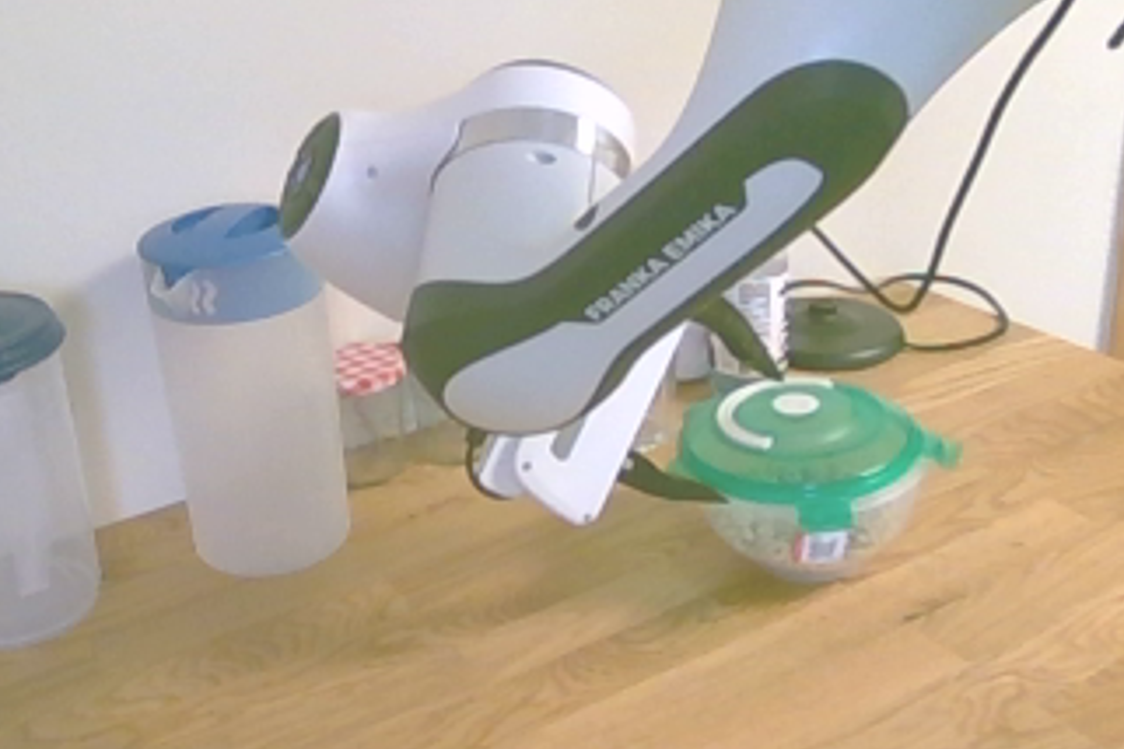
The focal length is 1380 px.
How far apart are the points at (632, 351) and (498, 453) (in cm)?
21.3
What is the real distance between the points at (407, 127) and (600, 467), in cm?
24.6
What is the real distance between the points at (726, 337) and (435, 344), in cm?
29.6
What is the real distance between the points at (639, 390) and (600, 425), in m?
0.032
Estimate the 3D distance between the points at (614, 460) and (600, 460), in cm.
1.0
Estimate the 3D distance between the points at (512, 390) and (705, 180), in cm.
14.0
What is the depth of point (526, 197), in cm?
61.1
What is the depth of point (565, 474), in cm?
79.0
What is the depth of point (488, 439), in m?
0.774
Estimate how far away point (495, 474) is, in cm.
78.3
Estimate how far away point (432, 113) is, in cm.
66.3
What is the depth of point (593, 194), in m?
0.621
